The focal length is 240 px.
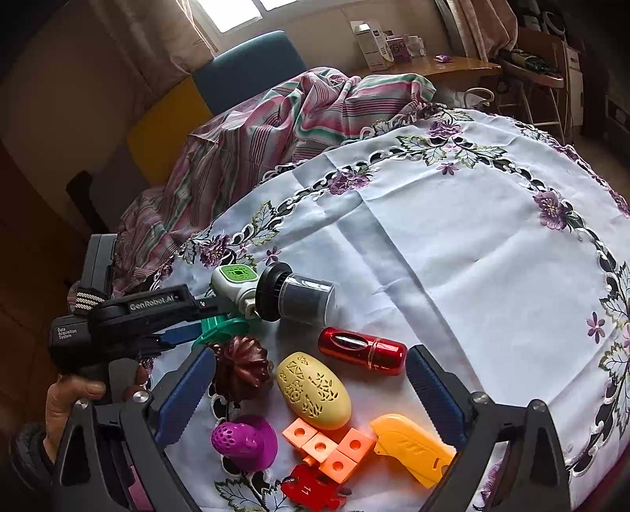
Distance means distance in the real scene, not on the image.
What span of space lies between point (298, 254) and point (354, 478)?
0.24 m

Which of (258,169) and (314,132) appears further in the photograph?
(258,169)

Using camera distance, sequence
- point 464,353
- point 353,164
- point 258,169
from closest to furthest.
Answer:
point 464,353
point 353,164
point 258,169

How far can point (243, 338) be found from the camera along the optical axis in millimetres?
215

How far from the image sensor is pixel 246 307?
23.4 cm

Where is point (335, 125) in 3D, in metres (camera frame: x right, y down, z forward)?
(0.047, -0.276, 0.383)

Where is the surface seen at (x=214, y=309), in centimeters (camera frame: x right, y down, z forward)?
(-8.9, 3.2, 21.2)

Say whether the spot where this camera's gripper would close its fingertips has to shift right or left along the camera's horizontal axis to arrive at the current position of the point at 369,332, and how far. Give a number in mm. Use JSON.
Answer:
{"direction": "right", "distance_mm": 51}

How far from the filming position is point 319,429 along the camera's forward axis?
0.511 ft

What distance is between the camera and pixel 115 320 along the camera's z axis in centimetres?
12.3

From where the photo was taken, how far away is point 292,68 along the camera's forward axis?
0.62m

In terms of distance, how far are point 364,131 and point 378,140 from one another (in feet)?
0.14

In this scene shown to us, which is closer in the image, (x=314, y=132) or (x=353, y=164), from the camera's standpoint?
(x=353, y=164)

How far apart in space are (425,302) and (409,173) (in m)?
0.19

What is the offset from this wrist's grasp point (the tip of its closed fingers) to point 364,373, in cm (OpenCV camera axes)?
(4.3, 4.3, 5.1)

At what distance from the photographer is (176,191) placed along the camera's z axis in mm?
606

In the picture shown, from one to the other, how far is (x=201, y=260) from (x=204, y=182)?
289 millimetres

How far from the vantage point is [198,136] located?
594 mm

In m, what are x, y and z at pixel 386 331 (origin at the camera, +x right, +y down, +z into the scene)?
(0.065, 0.047, 0.194)

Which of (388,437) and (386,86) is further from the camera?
(386,86)

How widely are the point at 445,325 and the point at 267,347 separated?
169 mm

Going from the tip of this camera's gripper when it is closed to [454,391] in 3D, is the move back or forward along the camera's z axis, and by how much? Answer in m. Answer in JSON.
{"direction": "back", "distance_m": 0.060}

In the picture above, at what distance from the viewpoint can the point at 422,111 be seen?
1.161 feet

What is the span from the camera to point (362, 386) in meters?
0.17

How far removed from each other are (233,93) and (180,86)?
23.4 cm

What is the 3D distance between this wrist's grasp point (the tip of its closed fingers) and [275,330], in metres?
0.12

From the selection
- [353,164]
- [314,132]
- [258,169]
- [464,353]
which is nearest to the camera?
[464,353]
